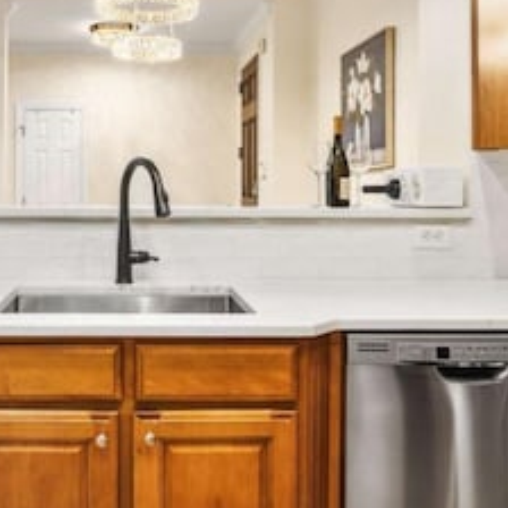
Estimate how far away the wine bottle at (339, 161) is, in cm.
271.1
